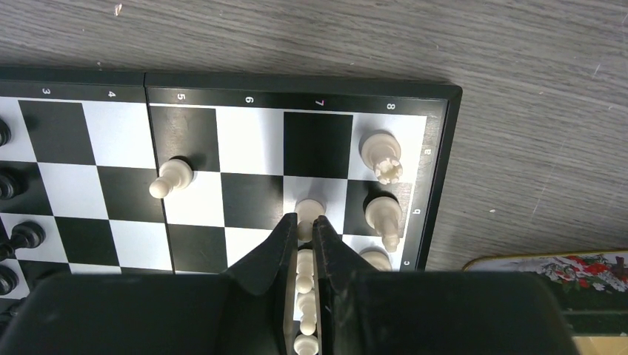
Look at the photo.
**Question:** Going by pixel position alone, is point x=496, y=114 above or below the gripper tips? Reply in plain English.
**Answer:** Point x=496, y=114 appears above the gripper tips in the photo.

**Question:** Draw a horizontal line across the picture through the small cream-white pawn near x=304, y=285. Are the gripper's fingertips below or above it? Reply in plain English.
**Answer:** The gripper's fingertips appear above the small cream-white pawn near x=304, y=285 in the picture.

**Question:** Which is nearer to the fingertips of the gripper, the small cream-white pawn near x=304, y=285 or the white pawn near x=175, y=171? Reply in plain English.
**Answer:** The closer one is the small cream-white pawn.

